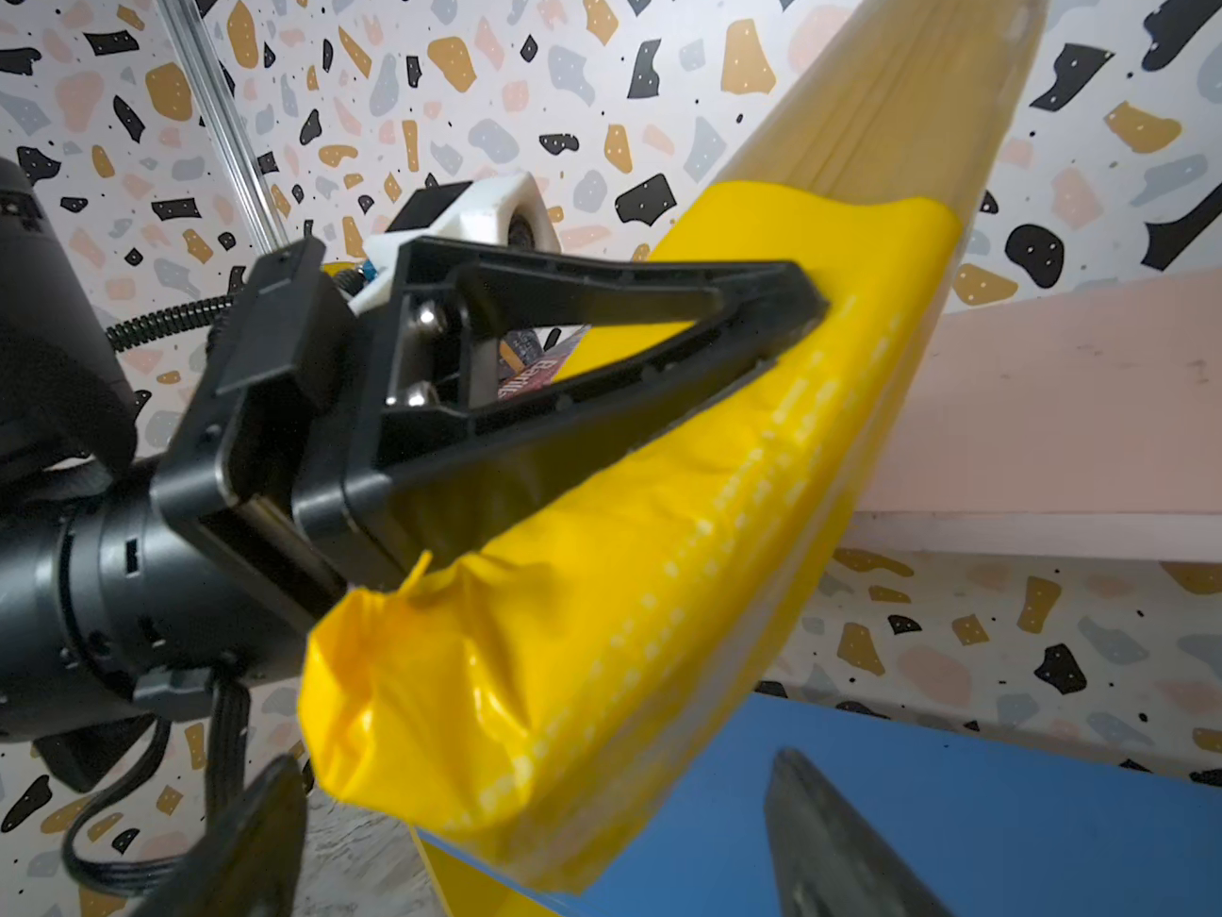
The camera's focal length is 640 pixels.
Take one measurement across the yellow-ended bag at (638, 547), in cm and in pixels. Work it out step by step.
Physical span ≈ 12.2 cm
Endpoints: (398, 817), (943, 206)
Span in pixels = √((943 - 398)² + (817 - 206)²) = 819 px
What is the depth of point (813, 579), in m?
0.109
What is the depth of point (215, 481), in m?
0.086
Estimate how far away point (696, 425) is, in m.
0.097
